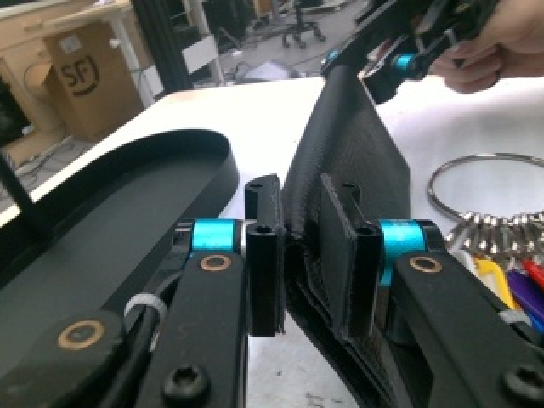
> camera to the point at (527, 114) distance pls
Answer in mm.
317mm.
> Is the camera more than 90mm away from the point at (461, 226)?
Yep.
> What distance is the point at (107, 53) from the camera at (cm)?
231.0cm.
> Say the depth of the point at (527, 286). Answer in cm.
17.0cm.
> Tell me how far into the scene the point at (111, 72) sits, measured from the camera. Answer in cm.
235.2cm.
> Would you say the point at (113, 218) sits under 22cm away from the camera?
Nope.
